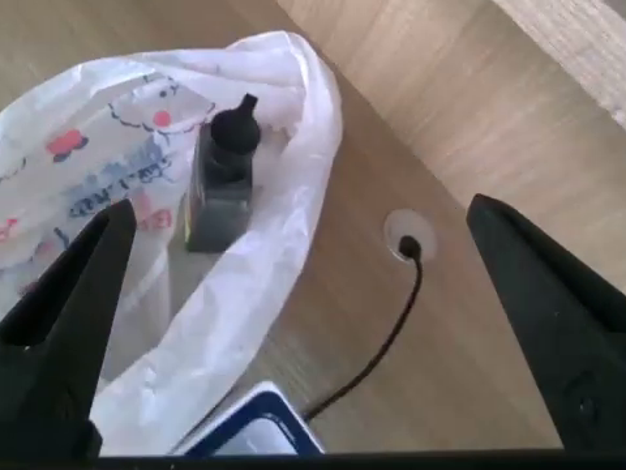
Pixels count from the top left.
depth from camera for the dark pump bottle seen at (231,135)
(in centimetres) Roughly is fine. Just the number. 26
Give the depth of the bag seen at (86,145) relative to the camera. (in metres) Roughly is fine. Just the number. 0.33
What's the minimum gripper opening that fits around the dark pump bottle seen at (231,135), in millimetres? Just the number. 37
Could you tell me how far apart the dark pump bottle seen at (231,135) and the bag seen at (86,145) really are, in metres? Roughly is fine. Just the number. 0.14
